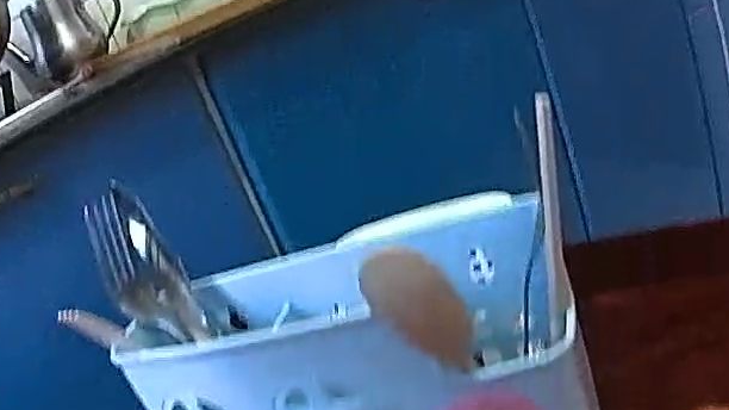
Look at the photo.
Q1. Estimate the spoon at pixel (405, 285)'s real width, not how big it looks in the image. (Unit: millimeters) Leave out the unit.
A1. 25

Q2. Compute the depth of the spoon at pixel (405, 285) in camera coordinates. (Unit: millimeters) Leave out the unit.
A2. 222

